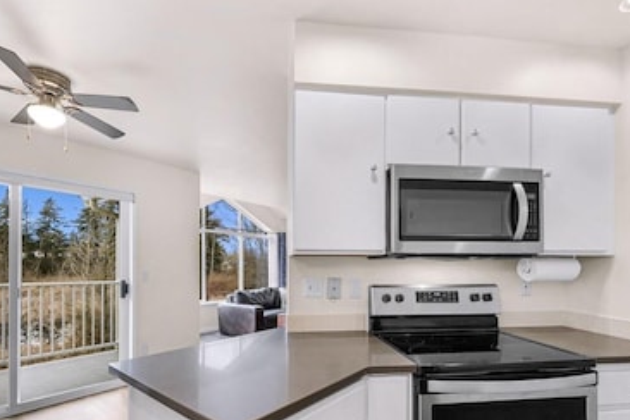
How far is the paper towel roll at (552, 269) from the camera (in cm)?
209.6
